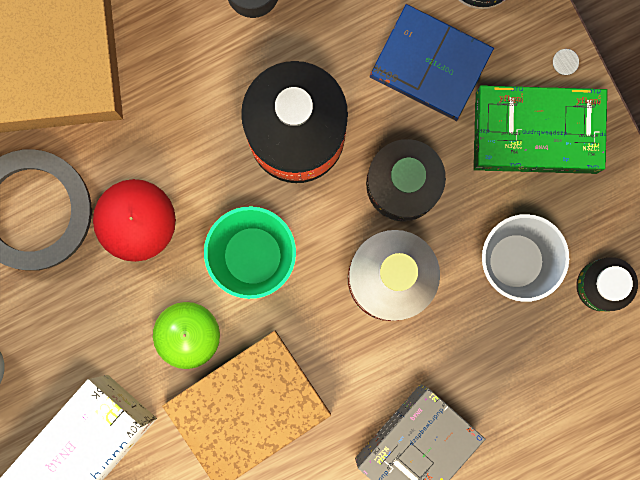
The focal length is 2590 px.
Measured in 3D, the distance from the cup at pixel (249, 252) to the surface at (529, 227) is 0.26 m.
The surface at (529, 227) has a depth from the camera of 2.31 m.
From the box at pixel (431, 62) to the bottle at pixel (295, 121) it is 0.32 m.
